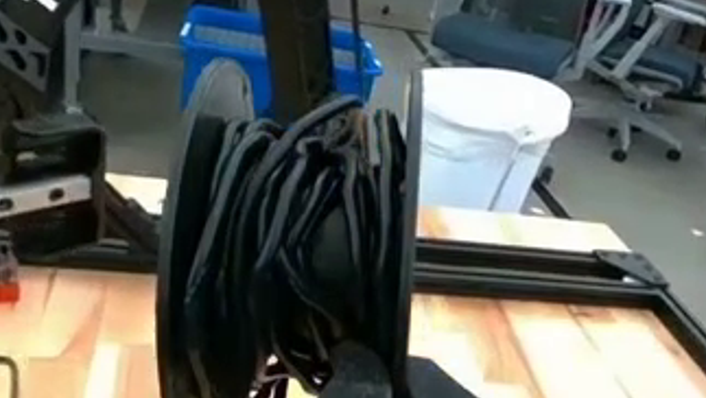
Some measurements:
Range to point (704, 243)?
280.8 cm.
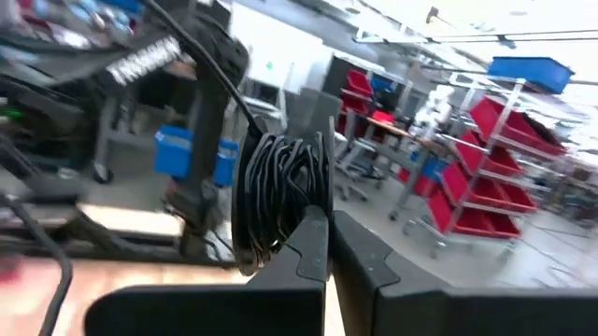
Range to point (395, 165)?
408.4 cm.
